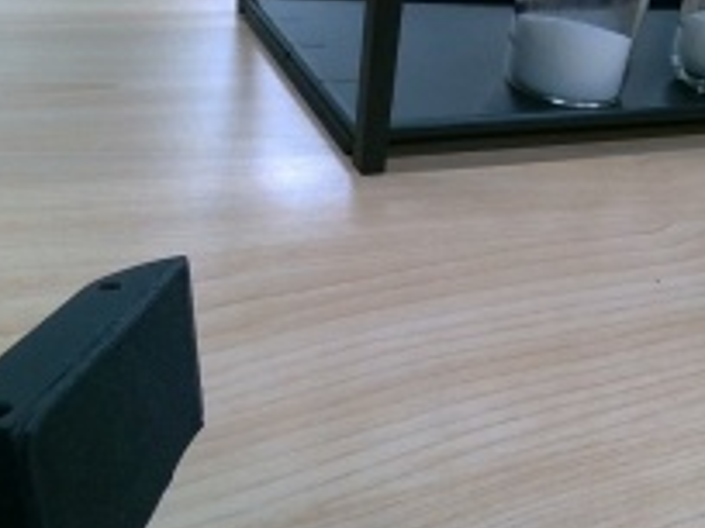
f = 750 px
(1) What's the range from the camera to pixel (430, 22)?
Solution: 423mm
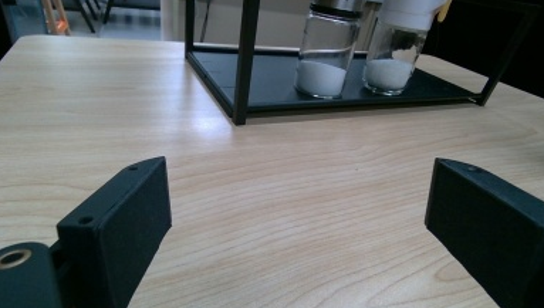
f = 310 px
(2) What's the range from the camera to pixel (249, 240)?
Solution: 171mm
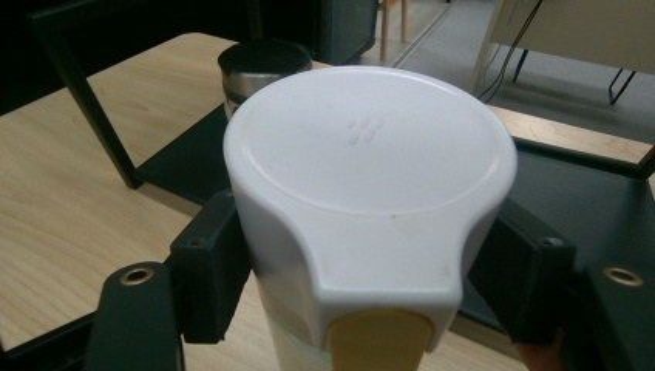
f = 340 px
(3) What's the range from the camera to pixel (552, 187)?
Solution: 272mm
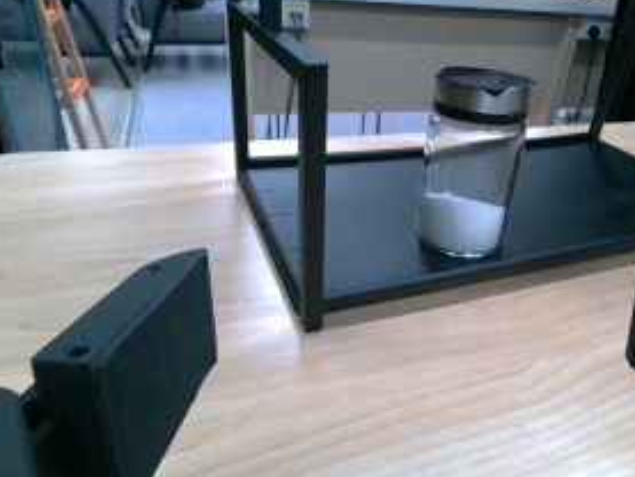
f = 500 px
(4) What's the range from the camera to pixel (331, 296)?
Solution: 261mm
